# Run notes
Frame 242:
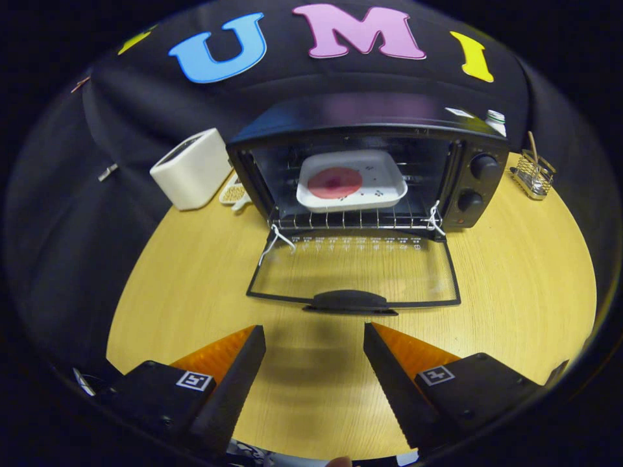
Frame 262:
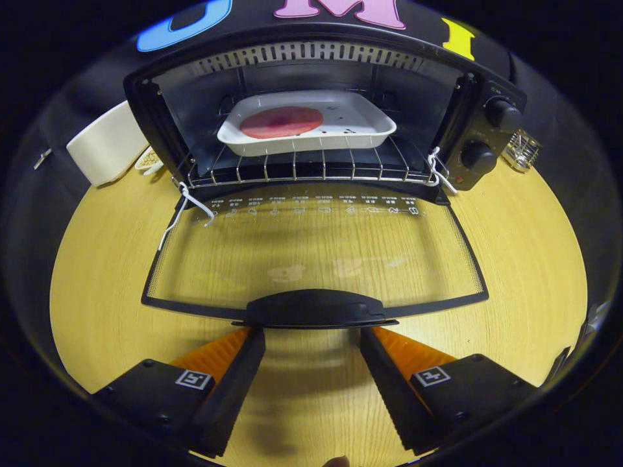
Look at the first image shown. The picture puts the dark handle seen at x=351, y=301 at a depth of 23.1 centimeters.
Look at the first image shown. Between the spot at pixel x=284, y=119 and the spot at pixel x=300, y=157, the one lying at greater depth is the spot at pixel x=300, y=157.
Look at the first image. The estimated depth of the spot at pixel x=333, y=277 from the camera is 30.2 centimeters.
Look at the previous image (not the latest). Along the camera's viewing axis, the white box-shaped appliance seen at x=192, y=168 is 42.1 centimeters out.
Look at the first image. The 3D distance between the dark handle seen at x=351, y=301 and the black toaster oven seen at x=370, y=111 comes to 26.6 centimeters.
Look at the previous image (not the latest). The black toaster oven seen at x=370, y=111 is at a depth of 21.4 centimeters.
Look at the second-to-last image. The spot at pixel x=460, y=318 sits 21.2 centimeters from the camera.
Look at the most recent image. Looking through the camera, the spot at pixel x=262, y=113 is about 19.6 centimeters away.
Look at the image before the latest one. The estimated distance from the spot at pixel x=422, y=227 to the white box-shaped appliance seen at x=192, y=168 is 48.6 centimeters.
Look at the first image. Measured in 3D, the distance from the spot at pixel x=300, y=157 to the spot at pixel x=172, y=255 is 38.8 centimeters.
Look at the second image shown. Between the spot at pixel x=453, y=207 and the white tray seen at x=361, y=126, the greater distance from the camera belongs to the spot at pixel x=453, y=207.
